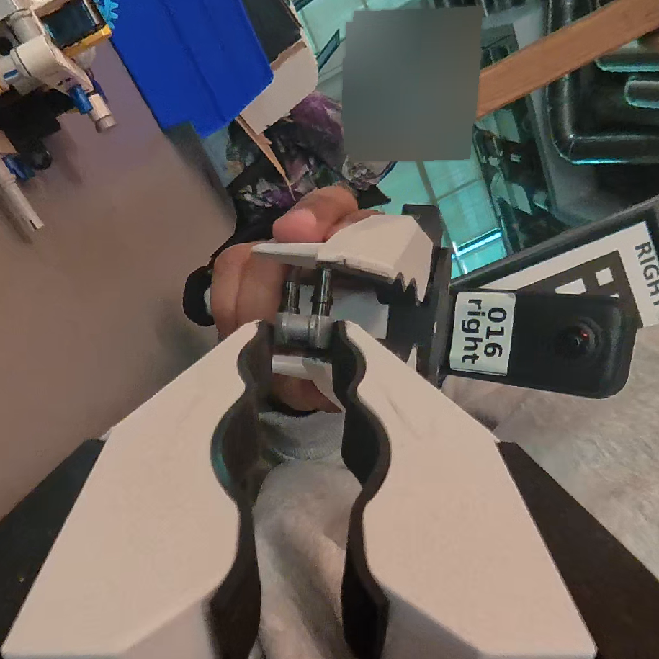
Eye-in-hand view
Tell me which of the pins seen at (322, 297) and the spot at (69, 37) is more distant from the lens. That's the spot at (69, 37).
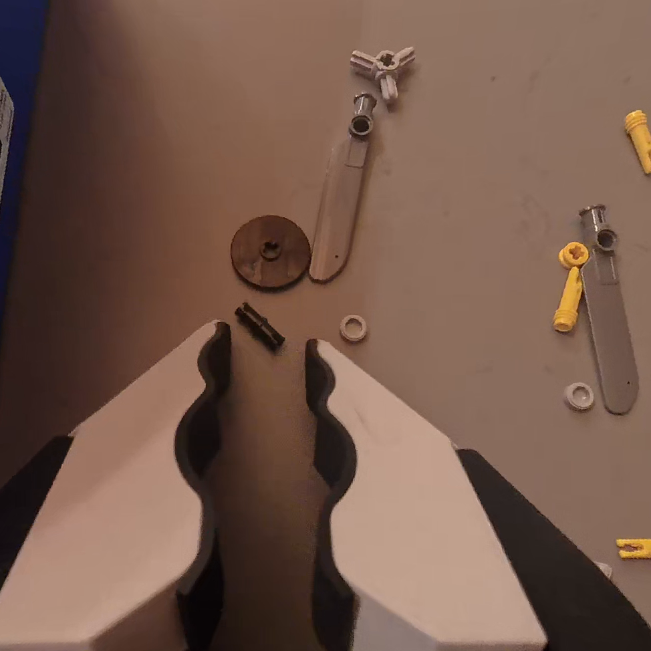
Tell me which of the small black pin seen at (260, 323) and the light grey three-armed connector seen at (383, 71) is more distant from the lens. That's the light grey three-armed connector.
